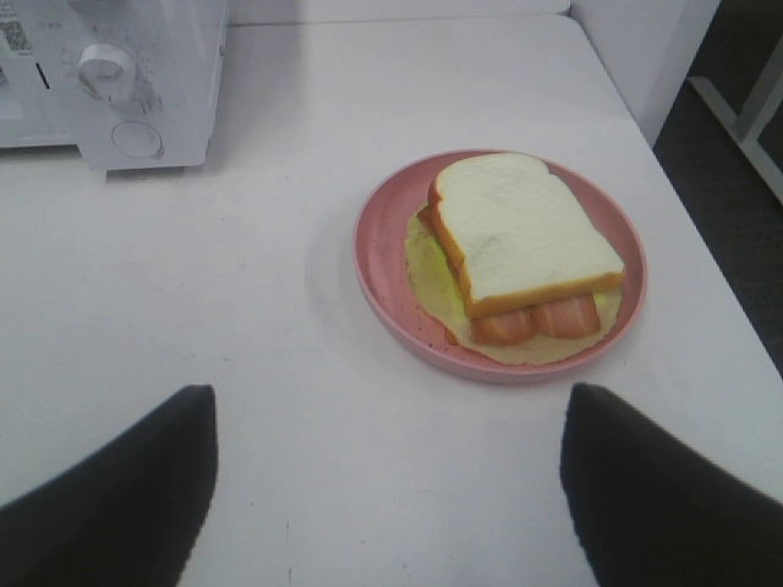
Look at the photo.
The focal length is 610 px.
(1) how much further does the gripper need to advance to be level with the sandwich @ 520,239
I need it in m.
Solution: 0.291 meters.
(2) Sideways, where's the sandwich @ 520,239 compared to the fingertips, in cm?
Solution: 9.3 centimeters to the right.
